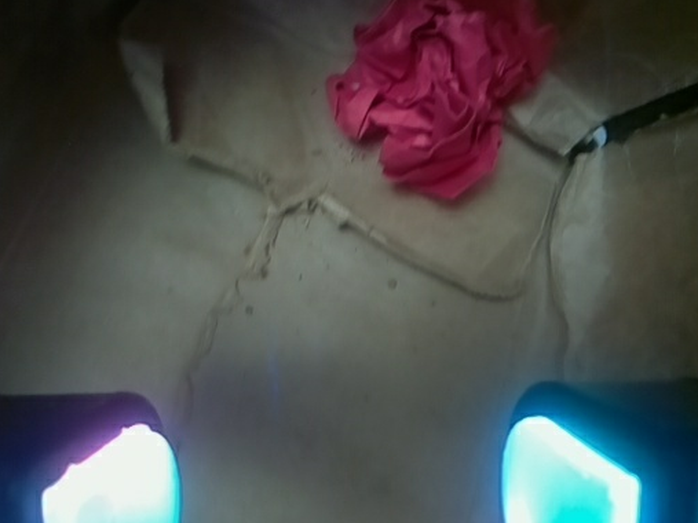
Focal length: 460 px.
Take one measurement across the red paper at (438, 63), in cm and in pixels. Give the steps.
Actual span ≈ 5.1 cm
Edges: (385, 8), (501, 128)
Apparent span = √((501 − 385)² + (128 − 8)²) = 167 px
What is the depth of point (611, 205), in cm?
14.3
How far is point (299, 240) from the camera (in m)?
0.151
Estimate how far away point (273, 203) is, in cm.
14.9
